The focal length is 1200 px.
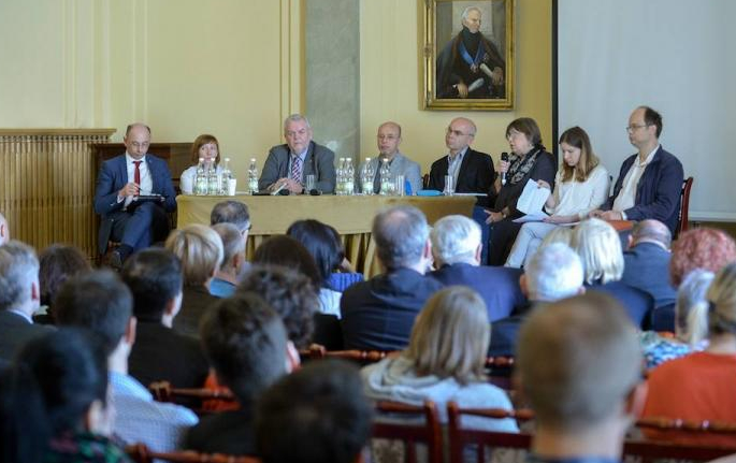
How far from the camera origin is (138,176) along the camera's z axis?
960 cm

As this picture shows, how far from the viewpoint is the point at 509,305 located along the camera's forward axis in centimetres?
497

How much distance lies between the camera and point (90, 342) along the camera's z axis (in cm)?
249

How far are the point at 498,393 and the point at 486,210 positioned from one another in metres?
5.86

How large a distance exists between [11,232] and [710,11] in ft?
18.9

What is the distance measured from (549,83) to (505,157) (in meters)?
1.36

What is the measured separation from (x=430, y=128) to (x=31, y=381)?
27.1 feet

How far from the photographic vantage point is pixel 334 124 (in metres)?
10.4

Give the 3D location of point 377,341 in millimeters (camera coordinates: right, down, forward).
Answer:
(35, 396, 4354)

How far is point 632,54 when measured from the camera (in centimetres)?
943

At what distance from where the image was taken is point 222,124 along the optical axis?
10904mm

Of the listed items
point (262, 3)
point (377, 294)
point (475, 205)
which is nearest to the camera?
point (377, 294)

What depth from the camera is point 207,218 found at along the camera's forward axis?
8.22 metres

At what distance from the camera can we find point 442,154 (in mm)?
10363

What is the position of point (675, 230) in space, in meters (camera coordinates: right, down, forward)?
(2.15, -0.01, 8.45)

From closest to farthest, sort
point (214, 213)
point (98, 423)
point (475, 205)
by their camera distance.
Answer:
point (98, 423), point (214, 213), point (475, 205)

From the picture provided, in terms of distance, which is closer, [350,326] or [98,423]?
[98,423]

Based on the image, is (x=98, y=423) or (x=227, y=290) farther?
(x=227, y=290)

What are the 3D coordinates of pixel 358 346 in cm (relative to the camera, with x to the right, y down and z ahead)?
(-4, 42, 438)

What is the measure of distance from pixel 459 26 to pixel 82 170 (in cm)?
350

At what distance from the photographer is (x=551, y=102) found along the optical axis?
9.95 metres

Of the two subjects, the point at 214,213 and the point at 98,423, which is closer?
the point at 98,423

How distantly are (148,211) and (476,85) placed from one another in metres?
2.97
